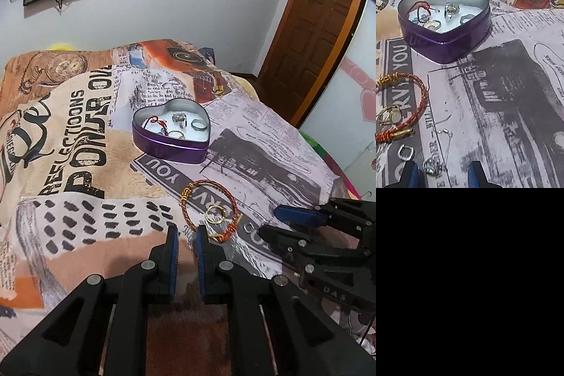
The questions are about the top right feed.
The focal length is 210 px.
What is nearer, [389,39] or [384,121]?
[384,121]

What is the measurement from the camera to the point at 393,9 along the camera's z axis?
0.825ft

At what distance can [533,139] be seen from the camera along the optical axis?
0.133 metres

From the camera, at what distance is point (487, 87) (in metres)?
0.167

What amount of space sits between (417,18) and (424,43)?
1.58 inches

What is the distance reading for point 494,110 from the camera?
151 mm

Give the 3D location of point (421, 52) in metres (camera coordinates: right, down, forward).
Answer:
(-0.047, -0.042, 0.205)

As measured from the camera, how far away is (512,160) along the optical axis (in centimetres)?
12.3

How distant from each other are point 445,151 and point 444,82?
0.213 feet

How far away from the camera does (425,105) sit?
15.6 cm

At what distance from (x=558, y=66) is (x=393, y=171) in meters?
0.166

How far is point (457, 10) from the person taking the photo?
219 mm

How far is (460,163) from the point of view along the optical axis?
124mm

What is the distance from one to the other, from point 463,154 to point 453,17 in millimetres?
145

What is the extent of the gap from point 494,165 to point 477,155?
1.2 centimetres

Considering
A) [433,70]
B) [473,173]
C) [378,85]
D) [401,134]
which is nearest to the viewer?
[473,173]

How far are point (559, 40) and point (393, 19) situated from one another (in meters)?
0.197

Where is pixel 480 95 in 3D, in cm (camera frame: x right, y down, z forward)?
(0.8, 0.1, 16.1)

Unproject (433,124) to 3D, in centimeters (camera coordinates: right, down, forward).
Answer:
(-2.5, 2.1, 14.4)

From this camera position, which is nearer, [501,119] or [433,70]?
[501,119]

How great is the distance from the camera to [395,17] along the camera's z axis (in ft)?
0.794

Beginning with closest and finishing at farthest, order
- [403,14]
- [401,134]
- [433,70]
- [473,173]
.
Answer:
[473,173] → [401,134] → [433,70] → [403,14]

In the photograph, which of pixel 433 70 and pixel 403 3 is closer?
pixel 433 70
